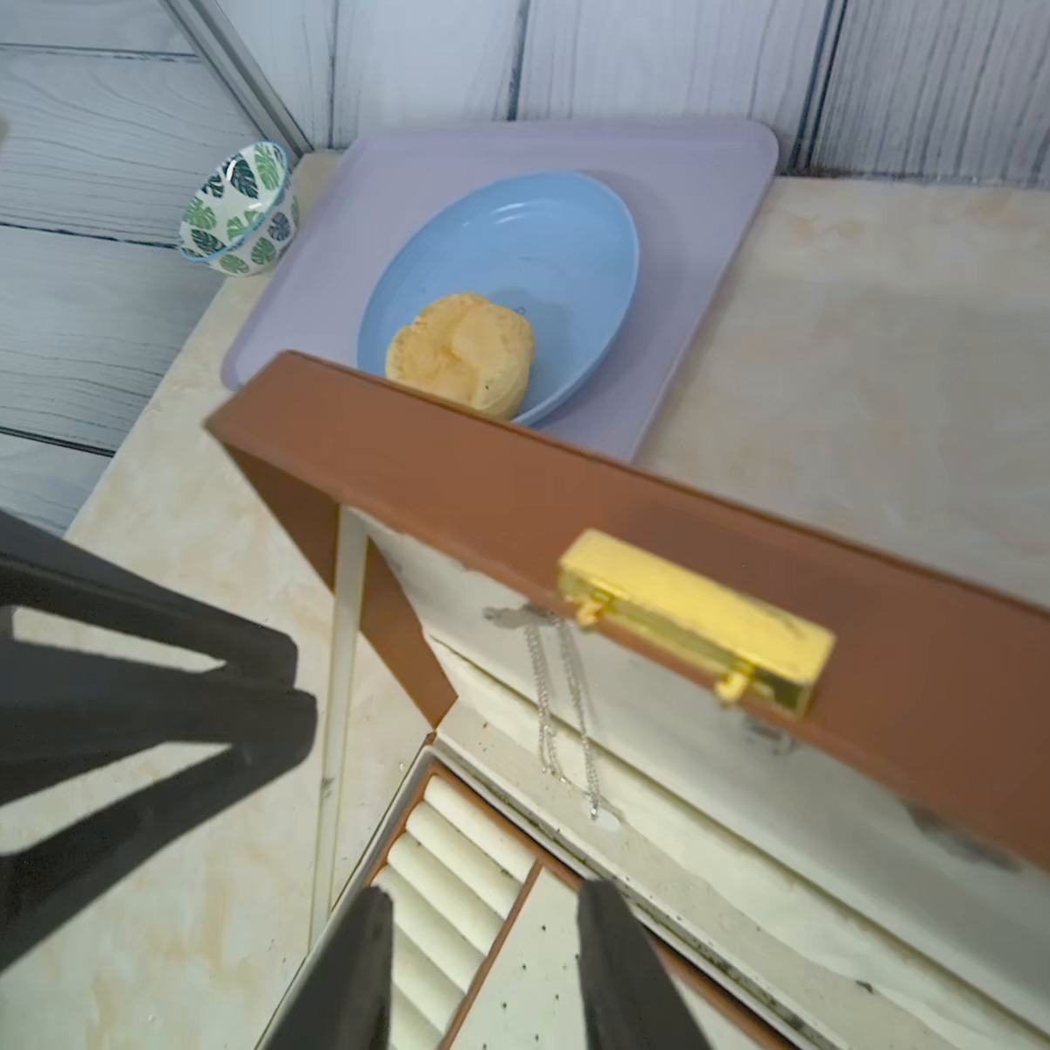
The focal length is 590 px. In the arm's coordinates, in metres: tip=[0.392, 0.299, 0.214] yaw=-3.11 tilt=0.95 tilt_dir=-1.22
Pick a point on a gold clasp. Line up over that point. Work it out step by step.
Gold clasp: pixel (696, 618)
Going straight down, the gripper lands at: (634, 867)
Error right in the image ≈ 0.039 m
Error up in the image ≈ 0.031 m
Image right, in the arm's axes = (cos(yaw), sin(yaw)) = (cos(-3.11), sin(-3.11)) = (-1.000, -0.032)
Image up, in the arm's axes = (-sin(yaw), cos(yaw)) = (0.032, -1.000)
Move = error right * image right + error up * image up = 0.039 * (-1.000, -0.032) + 0.031 * (0.032, -1.000) = (-0.038, -0.032) m
New position = tip + move = (0.392, 0.299) + (-0.038, -0.032) = (0.354, 0.267) m
Length of the move = sqrt((-0.038)^2 + (-0.032)^2) = 0.050 m
Lined up already (within 0.02 m)? 0.050 >= 0.02, so no
